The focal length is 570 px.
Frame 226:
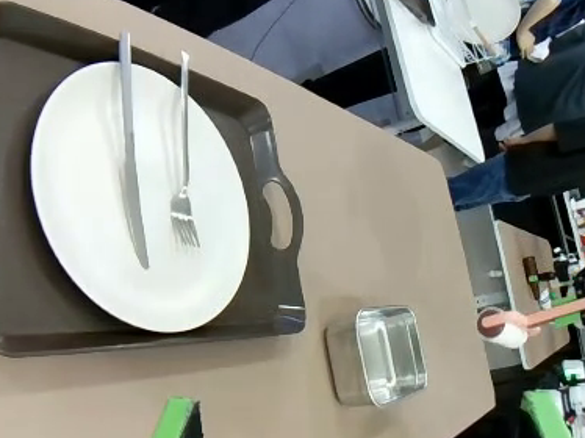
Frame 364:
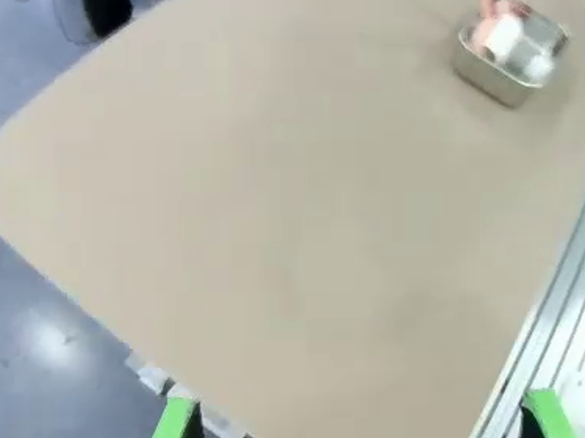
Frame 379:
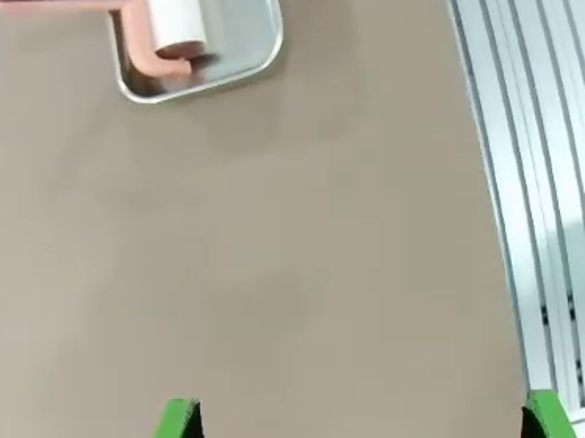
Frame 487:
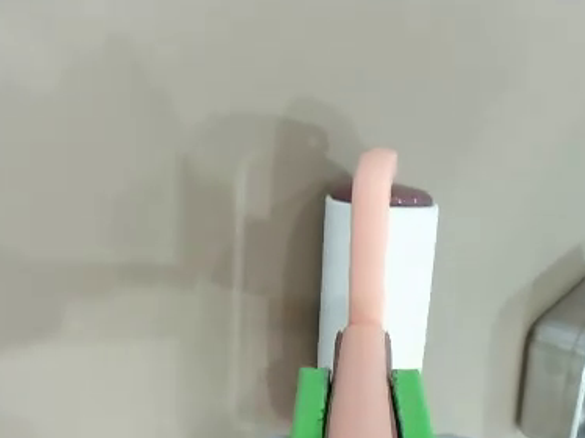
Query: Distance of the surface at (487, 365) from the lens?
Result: roughly 0.365 meters
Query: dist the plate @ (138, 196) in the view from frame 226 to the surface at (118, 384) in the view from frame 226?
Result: roughly 0.162 meters
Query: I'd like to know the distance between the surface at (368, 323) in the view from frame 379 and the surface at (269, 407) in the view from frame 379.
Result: roughly 0.109 meters
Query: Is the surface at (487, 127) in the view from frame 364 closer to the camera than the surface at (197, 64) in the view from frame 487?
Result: nope
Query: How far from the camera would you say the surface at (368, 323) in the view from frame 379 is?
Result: roughly 0.430 meters
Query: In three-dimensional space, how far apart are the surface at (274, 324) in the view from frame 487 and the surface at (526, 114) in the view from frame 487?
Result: roughly 0.226 meters
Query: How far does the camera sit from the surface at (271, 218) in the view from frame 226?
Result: roughly 0.687 meters
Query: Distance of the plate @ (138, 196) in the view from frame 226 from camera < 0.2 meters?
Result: nope
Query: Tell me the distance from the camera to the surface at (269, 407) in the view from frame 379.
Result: roughly 0.449 meters
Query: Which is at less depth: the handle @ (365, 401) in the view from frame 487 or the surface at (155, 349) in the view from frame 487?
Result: the handle @ (365, 401) in the view from frame 487
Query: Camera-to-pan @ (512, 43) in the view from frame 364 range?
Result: roughly 0.742 meters
